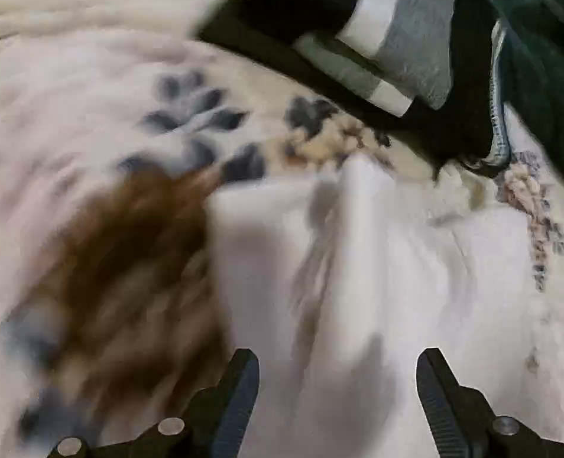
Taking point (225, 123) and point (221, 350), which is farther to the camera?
point (225, 123)

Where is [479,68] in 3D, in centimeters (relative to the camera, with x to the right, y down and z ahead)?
(17.3, -15.2, 27.3)

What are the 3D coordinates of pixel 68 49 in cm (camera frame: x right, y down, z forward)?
(-14.0, -11.5, 18.1)

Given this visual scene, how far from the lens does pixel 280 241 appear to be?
0.20m

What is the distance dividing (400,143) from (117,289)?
0.818 feet

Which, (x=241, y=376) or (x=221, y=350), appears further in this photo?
(x=221, y=350)

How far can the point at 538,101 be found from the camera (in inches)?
15.33

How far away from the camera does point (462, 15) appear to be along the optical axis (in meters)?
0.27

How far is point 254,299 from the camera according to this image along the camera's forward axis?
0.19m

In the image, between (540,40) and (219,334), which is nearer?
(219,334)

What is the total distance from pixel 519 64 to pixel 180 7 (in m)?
0.45

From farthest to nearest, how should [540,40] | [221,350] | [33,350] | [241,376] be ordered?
1. [540,40]
2. [221,350]
3. [33,350]
4. [241,376]

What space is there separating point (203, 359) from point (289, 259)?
0.07 metres

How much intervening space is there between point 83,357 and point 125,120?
0.424ft

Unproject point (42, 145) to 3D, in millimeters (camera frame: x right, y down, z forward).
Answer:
(-131, -47, 162)

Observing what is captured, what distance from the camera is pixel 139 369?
0.16 metres

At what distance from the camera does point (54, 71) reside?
17.4 cm

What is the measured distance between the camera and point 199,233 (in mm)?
199

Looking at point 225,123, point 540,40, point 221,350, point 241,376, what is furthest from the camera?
point 540,40

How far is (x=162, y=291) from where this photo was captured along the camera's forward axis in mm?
181

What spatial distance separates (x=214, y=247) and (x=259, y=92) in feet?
0.39

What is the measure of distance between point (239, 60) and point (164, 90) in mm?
67

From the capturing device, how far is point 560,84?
370mm
